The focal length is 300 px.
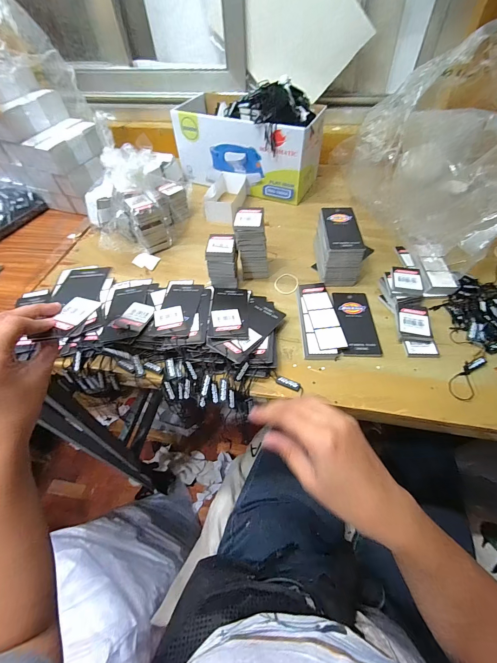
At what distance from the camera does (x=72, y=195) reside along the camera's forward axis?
575 millimetres

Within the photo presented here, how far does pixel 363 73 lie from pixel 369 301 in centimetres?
52.9

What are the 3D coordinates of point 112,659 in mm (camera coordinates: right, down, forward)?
(-221, 531, 484)

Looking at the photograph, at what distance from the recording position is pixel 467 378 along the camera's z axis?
1.134ft

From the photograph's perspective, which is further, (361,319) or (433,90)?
(433,90)

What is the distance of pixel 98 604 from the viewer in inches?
20.97

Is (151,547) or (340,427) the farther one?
(151,547)

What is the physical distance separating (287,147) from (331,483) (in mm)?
532

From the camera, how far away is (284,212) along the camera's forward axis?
58.5 centimetres

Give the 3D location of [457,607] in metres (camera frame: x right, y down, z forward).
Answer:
(0.153, 0.202, 0.218)

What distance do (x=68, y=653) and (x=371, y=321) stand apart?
2.249 feet

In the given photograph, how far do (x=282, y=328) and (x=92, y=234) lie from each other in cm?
40.3

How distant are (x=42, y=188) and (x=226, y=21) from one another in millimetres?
504

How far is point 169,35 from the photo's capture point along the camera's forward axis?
65.9 centimetres

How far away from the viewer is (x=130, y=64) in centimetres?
69.6

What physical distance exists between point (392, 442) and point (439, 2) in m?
0.78

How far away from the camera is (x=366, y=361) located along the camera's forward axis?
14.34 inches

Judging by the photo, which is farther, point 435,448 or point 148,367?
point 435,448

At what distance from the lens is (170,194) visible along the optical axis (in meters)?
0.54

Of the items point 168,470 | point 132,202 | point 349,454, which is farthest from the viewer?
point 168,470

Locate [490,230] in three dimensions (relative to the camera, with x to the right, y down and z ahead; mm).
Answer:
(290, -121, 357)

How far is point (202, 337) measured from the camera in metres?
0.36

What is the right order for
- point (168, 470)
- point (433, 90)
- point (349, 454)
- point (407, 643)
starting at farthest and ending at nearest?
point (168, 470) → point (433, 90) → point (407, 643) → point (349, 454)
